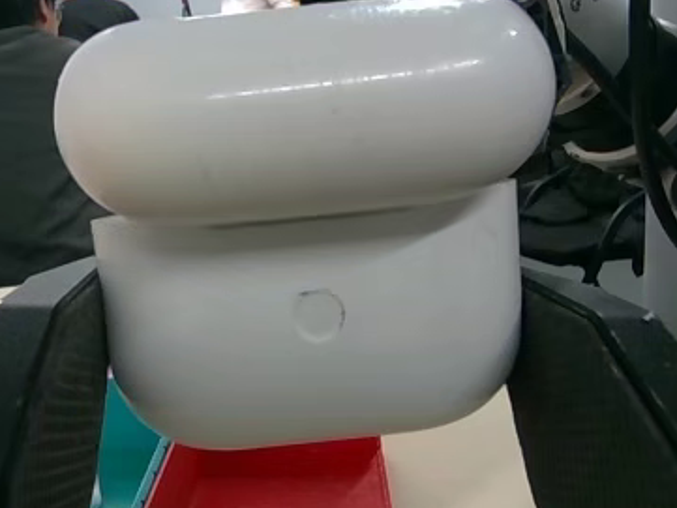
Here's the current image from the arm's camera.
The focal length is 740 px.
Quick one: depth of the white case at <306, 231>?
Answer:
about 85mm
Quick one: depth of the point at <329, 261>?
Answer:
about 85mm
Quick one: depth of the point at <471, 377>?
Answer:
about 89mm
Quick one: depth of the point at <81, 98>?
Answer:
about 76mm
